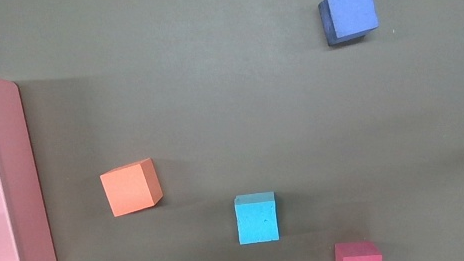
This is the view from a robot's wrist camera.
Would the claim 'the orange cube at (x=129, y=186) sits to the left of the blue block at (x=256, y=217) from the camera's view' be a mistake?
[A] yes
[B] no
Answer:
B
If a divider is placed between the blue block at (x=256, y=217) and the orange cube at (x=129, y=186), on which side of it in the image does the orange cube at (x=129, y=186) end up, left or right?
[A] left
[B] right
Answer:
A
